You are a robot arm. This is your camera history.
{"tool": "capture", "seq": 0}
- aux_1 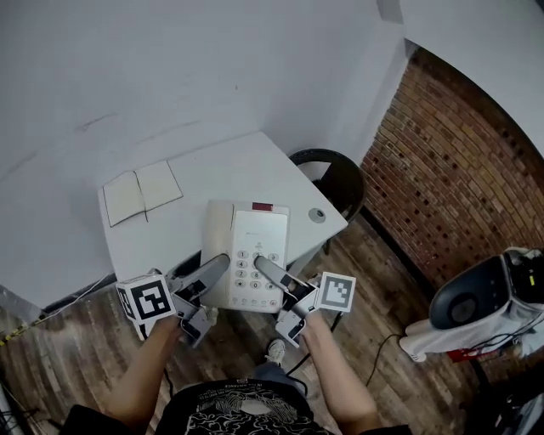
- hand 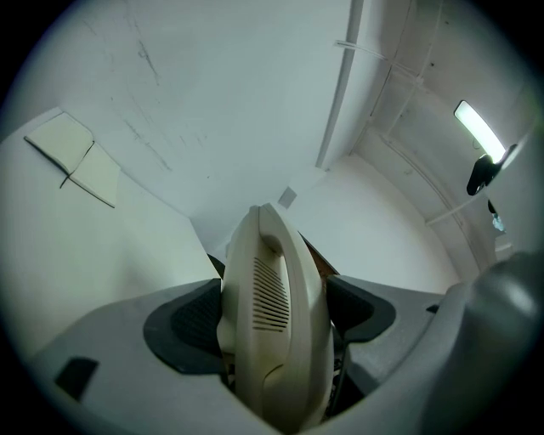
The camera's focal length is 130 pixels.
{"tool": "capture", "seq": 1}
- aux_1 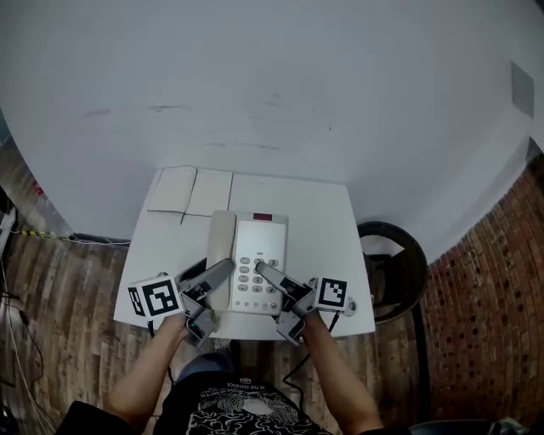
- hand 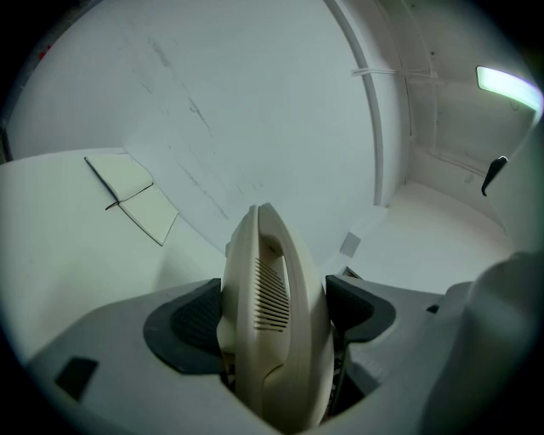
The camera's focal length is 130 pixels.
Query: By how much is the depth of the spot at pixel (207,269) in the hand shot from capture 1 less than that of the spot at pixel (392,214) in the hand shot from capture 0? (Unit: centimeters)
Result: 102.1
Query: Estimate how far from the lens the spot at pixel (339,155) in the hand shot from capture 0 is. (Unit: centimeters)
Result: 160.2
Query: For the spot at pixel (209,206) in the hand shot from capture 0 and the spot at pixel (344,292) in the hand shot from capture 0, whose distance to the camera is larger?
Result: spot at pixel (209,206) in the hand shot from capture 0
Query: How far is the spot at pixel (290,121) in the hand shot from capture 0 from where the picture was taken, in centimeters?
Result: 72.1
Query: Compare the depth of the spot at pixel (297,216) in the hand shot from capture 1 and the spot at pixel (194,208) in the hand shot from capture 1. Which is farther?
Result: spot at pixel (297,216) in the hand shot from capture 1
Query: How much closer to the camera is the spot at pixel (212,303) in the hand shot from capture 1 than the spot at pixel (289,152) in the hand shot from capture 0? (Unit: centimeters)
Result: 90.7
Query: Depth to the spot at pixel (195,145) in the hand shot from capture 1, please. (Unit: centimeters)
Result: 38.9
